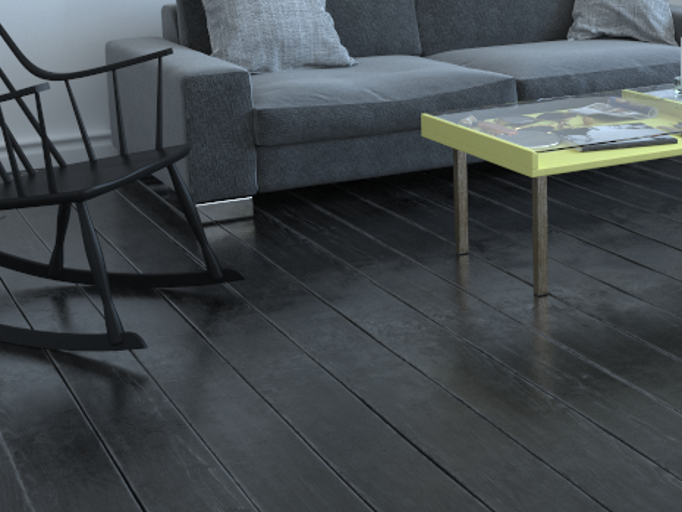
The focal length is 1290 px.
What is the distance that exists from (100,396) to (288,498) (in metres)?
0.65

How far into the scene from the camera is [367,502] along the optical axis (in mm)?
2312

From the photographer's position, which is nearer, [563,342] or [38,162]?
[563,342]

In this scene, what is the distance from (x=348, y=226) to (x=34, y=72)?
109 cm

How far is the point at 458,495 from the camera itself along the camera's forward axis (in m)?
2.31

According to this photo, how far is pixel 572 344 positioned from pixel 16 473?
124 centimetres

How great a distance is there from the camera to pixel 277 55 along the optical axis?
451cm

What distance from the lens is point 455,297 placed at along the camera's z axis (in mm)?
3333

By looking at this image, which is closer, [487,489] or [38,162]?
[487,489]

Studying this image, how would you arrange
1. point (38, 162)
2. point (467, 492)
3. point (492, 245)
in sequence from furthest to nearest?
point (38, 162), point (492, 245), point (467, 492)

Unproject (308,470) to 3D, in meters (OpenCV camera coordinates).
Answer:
(-0.06, 0.39, 2.44)

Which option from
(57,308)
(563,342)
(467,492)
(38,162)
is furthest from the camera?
(38,162)

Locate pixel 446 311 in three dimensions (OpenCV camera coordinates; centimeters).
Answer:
(26, 14, 323)

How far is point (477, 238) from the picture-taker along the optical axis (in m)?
3.83

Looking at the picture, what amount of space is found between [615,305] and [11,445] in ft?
4.81

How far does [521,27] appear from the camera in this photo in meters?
5.17

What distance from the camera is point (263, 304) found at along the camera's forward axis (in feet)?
11.0

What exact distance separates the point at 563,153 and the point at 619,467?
1107 millimetres

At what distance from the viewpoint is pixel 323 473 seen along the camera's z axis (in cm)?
243

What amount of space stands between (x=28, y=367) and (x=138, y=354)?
0.80 ft

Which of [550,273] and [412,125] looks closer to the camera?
[550,273]

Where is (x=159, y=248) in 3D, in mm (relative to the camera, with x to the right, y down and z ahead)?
(-535, -25, 3887)

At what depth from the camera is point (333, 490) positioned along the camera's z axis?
236cm
